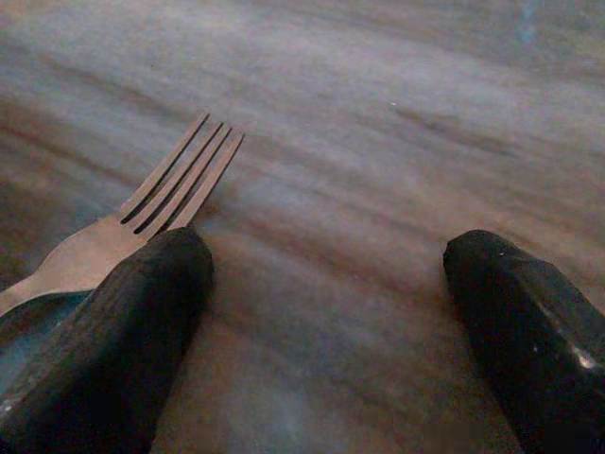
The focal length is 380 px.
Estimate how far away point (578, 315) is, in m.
0.06
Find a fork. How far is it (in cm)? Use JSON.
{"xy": [164, 203], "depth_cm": 11.5}
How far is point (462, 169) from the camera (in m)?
0.12
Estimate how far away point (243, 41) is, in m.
0.18
